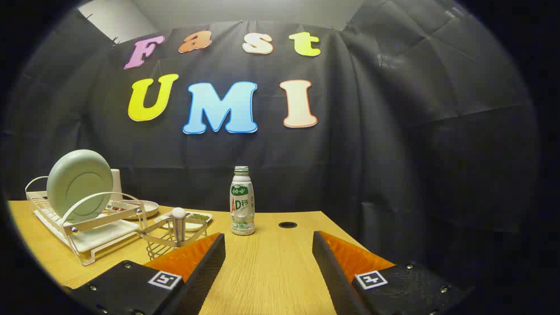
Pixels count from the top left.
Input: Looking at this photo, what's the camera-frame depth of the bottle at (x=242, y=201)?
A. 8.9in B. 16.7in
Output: B
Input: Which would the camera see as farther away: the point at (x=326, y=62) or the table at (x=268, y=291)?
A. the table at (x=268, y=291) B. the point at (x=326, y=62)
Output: B
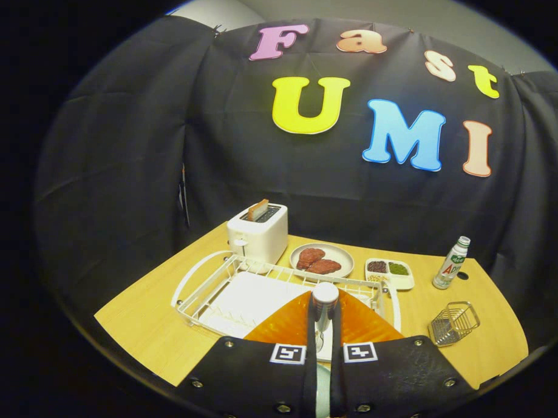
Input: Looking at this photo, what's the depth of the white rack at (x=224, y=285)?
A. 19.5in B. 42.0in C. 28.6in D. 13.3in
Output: A
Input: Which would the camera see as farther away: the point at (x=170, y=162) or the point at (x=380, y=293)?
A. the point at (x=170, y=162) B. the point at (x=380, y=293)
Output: A
